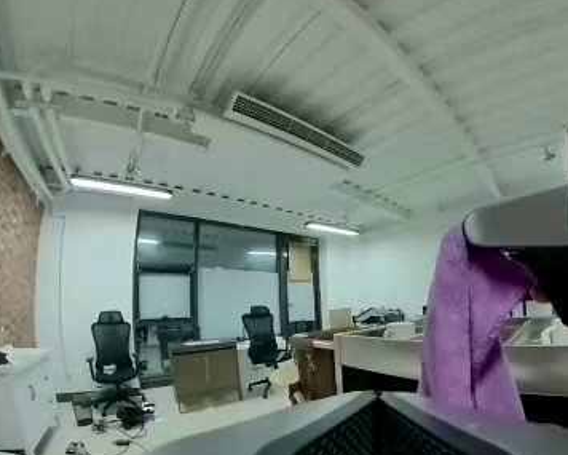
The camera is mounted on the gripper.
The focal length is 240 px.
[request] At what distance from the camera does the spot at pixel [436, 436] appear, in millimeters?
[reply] Approximately 47mm.
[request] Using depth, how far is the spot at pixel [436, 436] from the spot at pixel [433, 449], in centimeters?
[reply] Approximately 0.6cm.
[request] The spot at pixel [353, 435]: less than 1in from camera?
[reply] No.
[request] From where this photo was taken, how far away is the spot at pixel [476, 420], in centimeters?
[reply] Approximately 4.7cm.
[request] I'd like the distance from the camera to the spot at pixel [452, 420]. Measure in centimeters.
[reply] Approximately 5.1cm.
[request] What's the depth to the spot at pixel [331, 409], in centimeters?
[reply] Approximately 7.8cm.
